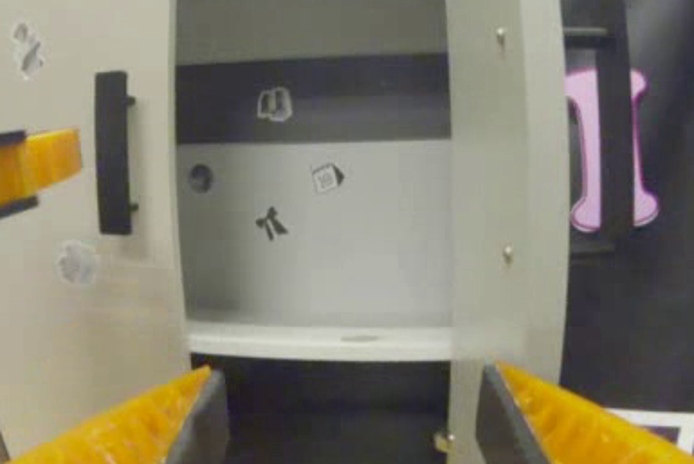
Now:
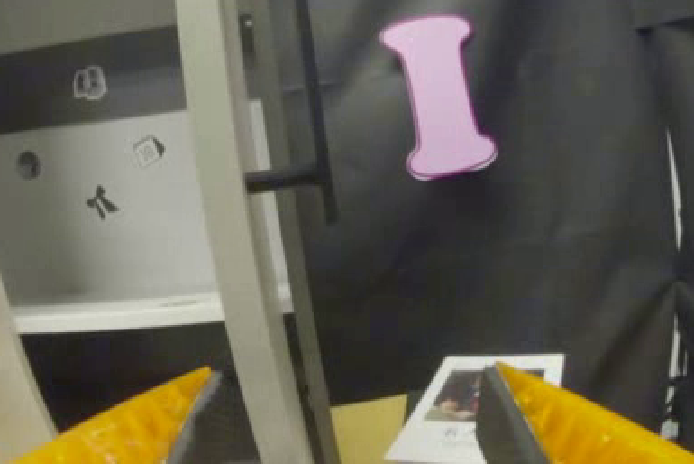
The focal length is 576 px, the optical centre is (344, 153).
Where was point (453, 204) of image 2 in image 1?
[611, 257]
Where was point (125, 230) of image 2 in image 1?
[294, 255]
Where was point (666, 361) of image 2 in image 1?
out of view
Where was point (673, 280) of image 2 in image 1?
out of view
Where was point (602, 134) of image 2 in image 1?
out of view
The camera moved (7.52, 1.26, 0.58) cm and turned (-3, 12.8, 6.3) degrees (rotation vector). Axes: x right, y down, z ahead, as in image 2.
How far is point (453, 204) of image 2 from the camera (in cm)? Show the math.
Match in image 1: (611, 257)
Lens distortion: too large to triangulate
Depth ≈ 100.4 cm
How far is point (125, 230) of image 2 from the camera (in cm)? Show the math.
Match in image 1: (294, 255)
Lens distortion: too large to triangulate
Depth ≈ 72.0 cm
